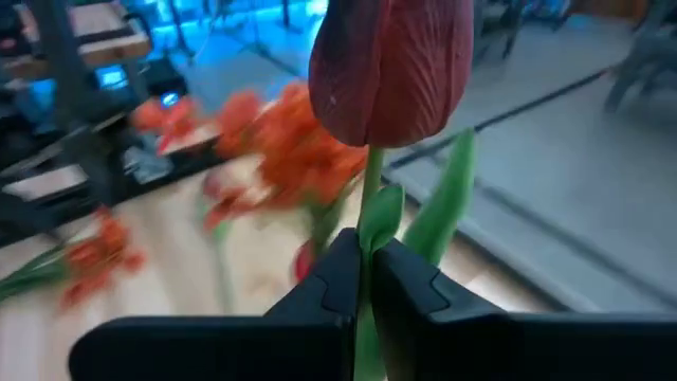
nearer the camera? the point at x=397, y=109 or the point at x=672, y=24
the point at x=397, y=109

Which of the point at x=562, y=183 or the point at x=271, y=252 is the shorter distance from the camera?
the point at x=271, y=252

What's the range from the camera to the point at x=581, y=228?
around 5.3 feet

Give me the depth of the point at x=514, y=189.
around 6.1 feet

Estimate depth: the point at x=532, y=123.
around 7.8 feet

Estimate, in the real 3D scene, the distance from the point at x=397, y=109 to the point at x=514, y=189.
around 6.6 feet

Find the real distance, not the image one, between the point at x=562, y=183 and the point at x=532, y=123.
around 2.2 feet

Roughly how far is the point at x=672, y=24 from the point at x=271, y=252 in the actual scene?
around 9.5 feet

